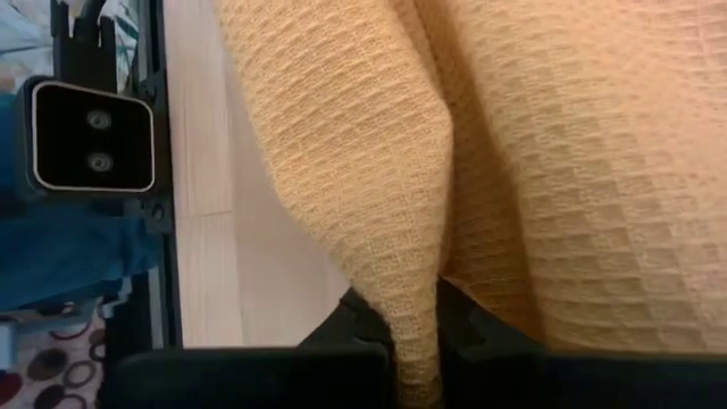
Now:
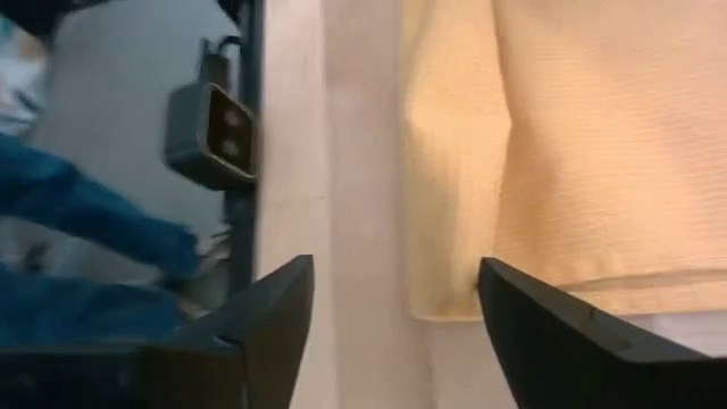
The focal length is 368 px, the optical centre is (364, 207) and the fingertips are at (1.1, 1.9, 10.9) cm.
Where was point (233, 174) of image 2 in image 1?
[113, 196]
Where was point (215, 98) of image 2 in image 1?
[55, 101]
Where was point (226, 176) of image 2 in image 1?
[106, 198]
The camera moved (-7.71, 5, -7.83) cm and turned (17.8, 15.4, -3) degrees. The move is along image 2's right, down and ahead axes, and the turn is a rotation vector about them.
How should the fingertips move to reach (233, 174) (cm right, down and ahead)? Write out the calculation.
Same point in image 1: (113, 196)
Lens distortion: small
With the camera's turn undone = (113, 196) rotated by (-17.8, -15.4, 3) degrees = (-88, 307)
Shift in x = -88 - 233 = -321 px
Pixels from centre = -88 - 364 = -452 px
Depth = (focal length * move right - pixels from centre * move ahead) / shift = (368 * (-7.71) - (-452) * (-7.83)) / (-321) = (-2837.28 - 3539.16) / (-321) = -6376.44 / (-321) = 19.9 cm
Right of the camera = (x - centre x) * depth / focal length = (233 - 364) * 19.9 / 368 = -7.1 cm
Down from the camera = (y - centre y) * depth / focal length = (174 - 207) * 19.9 / 368 = -1.8 cm
From the fingertips = (right, down, depth) - fingertips = (-7.1, -1.8, 19.9) - (1.1, 1.9, 10.9) = (-8.2, -3.7, 9.0) cm
If I closed now, would that point be between the fingertips? no
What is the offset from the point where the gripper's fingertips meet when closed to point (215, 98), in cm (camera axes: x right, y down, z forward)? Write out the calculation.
Same point in image 1: (55, 101)
Lens distortion: small
With the camera's turn undone = (55, 101) rotated by (-17.8, -15.4, 3) degrees = (-135, 181)
Shift in x = -135 - 215 = -350 px
Pixels from centre = -135 - 364 = -499 px
Depth = (focal length * move right - pixels from centre * move ahead) / shift = (368 * (-7.71) - (-499) * (-7.83)) / (-350) = (-2837.28 - 3907.17) / (-350) = -6744.45 / (-350) = 19.3 cm
Right of the camera = (x - centre x) * depth / focal length = (215 - 364) * 19.3 / 368 = -7.8 cm
Down from the camera = (y - centre y) * depth / focal length = (98 - 207) * 19.3 / 368 = -5.7 cm
From the fingertips = (right, down, depth) - fingertips = (-7.8, -5.7, 19.3) - (1.1, 1.9, 10.9) = (-8.9, -7.6, 8.4) cm
If I closed now, would that point be between the fingertips? no
